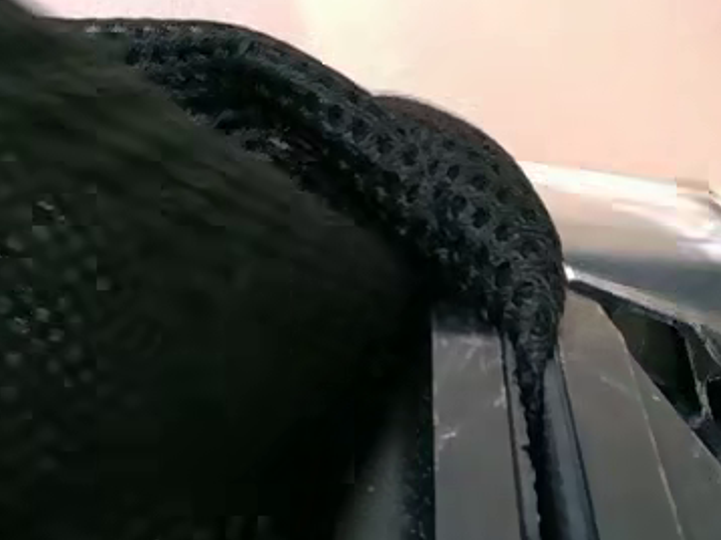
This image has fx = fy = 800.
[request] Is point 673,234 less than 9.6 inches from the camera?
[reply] Yes.
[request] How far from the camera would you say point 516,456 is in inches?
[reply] Approximately 2.5 inches.
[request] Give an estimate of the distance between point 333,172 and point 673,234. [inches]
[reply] Approximately 2.3 inches.
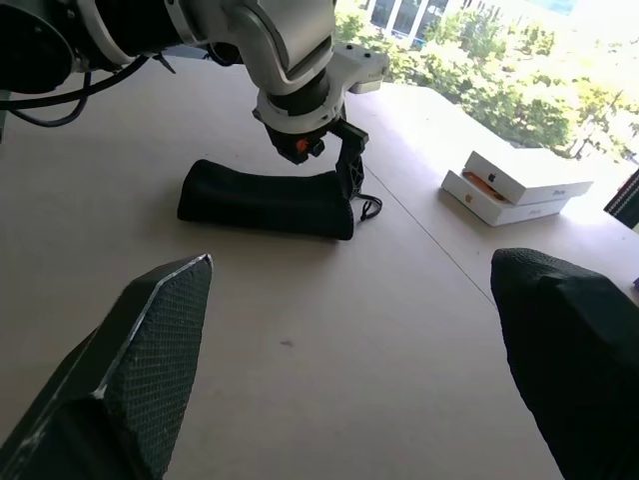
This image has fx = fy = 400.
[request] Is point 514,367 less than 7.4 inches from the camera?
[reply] Yes.
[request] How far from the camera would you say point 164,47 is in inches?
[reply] Approximately 9.9 inches.
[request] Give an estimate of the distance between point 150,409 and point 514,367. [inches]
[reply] Approximately 3.0 inches.
